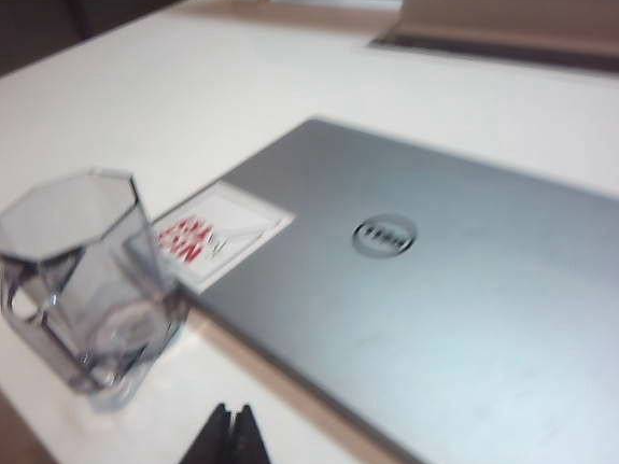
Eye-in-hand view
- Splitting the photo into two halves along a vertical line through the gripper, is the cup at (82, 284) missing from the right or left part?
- right
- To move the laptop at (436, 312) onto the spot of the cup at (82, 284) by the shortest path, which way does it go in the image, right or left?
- left
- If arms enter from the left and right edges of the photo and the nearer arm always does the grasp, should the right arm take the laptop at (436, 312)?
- yes
